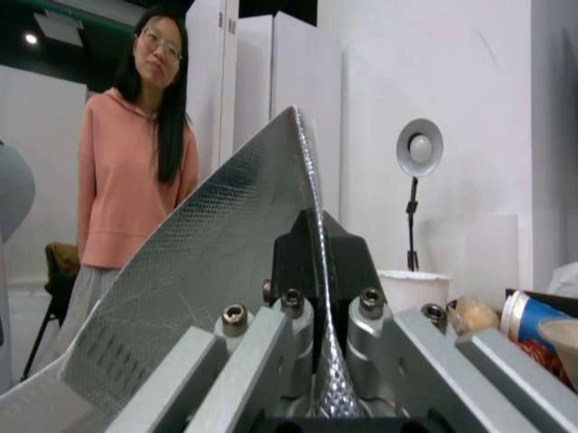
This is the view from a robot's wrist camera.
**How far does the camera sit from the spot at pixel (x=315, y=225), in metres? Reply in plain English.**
From the viewpoint of this photo, the spot at pixel (x=315, y=225) is 0.12 m away.

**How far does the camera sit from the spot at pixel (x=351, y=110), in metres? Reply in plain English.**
From the viewpoint of this photo, the spot at pixel (x=351, y=110) is 1.51 m away.

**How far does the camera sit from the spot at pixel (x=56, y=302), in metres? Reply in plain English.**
From the viewpoint of this photo, the spot at pixel (x=56, y=302) is 2.11 m away.

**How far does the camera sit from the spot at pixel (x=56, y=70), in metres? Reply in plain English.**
From the viewpoint of this photo, the spot at pixel (x=56, y=70) is 4.48 m away.

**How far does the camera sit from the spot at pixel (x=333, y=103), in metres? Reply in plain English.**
From the viewpoint of this photo, the spot at pixel (x=333, y=103) is 1.52 m away.

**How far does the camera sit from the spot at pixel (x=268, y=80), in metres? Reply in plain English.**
From the viewpoint of this photo, the spot at pixel (x=268, y=80) is 1.38 m away.

